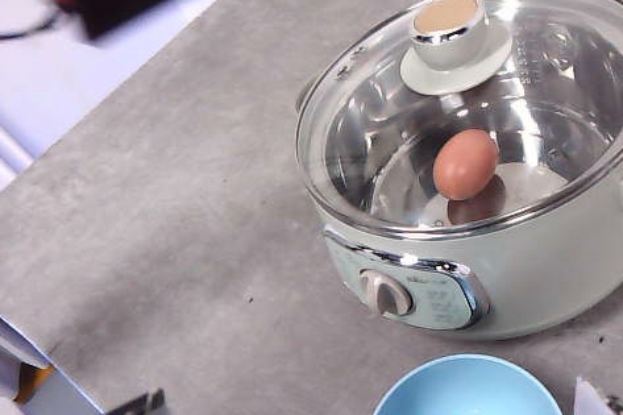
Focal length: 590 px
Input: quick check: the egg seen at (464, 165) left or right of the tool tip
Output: right
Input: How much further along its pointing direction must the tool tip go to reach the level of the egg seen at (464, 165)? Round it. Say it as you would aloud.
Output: thirty-two centimetres
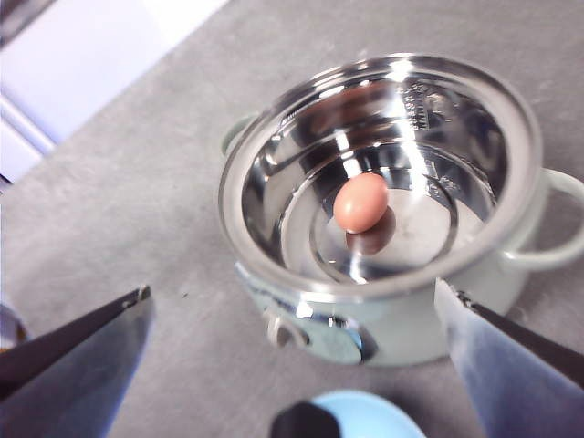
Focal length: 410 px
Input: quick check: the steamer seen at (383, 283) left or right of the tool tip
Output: right
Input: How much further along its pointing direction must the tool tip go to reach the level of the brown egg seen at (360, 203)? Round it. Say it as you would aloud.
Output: twenty-one centimetres
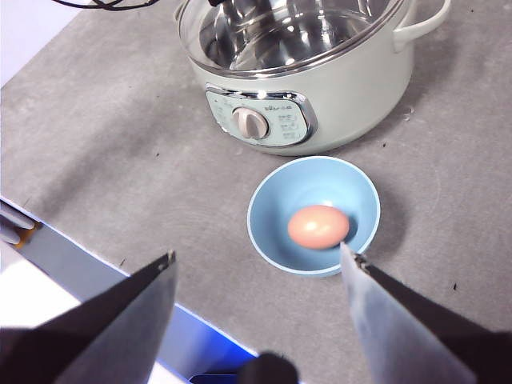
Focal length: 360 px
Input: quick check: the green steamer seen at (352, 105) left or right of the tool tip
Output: right
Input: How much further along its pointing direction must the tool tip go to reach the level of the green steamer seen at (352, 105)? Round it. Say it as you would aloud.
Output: twenty-four centimetres
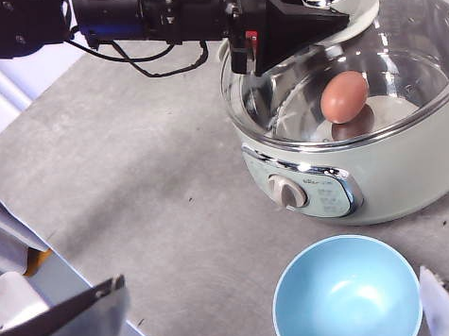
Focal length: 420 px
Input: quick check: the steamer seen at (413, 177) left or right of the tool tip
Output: right
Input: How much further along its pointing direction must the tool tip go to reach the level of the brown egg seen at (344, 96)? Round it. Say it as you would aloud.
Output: thirty-two centimetres
